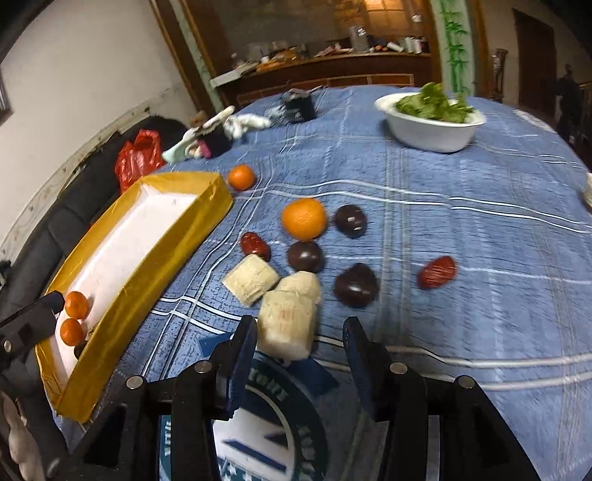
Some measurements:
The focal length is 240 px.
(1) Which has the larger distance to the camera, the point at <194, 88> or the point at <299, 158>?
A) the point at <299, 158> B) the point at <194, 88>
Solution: B
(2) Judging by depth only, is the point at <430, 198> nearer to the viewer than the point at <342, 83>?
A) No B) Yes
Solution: B
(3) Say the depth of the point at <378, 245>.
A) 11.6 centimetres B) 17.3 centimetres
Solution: B
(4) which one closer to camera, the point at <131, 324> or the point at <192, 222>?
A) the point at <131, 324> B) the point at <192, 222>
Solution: A
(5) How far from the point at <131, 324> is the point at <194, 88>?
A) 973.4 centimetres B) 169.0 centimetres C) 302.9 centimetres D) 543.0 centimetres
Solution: B
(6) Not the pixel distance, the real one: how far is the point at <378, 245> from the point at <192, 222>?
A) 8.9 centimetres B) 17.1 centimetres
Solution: B
